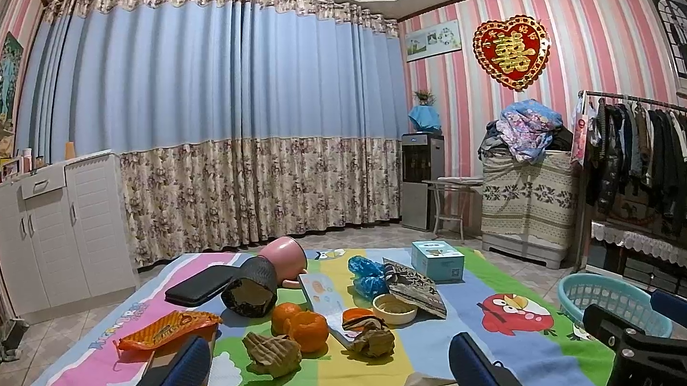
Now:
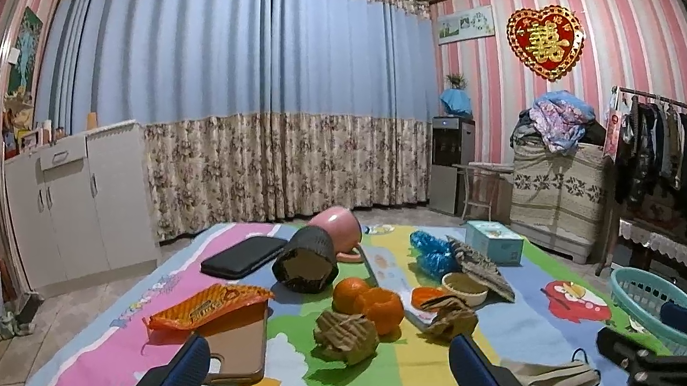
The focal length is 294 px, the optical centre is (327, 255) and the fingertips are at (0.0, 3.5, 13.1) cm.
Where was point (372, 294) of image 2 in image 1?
[300, 317]
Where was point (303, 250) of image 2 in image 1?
[246, 280]
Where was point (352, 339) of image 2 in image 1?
[272, 356]
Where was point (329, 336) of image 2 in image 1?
[253, 353]
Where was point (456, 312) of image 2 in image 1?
[371, 331]
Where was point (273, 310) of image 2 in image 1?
[221, 333]
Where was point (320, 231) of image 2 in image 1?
[264, 261]
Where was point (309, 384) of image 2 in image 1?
out of view
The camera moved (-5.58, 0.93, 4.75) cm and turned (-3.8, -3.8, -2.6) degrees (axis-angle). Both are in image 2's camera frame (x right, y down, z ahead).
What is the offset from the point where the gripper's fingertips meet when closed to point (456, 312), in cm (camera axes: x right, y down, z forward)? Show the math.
Same point in image 1: (371, 331)
Lens distortion: too large to triangulate
Estimated depth: about 24.5 cm
Right of the camera: about 11.7 cm
Down from the camera: about 5.2 cm
Offset = (right, down, depth) - fingertips = (11.7, 5.2, 24.5) - (0.0, 3.5, 13.1) = (11.7, 1.7, 11.4) cm
Would the fingertips close on that exact spot? no
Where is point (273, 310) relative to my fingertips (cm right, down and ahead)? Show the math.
Same point in image 1: (221, 333)
Lens distortion: too large to triangulate
Estimated depth: about 32.0 cm
Right of the camera: about -6.1 cm
Down from the camera: about 6.2 cm
Offset = (right, down, depth) - fingertips = (-6.1, 6.2, 32.0) - (0.0, 3.5, 13.1) = (-6.1, 2.7, 18.9) cm
Would the fingertips close on that exact spot? no
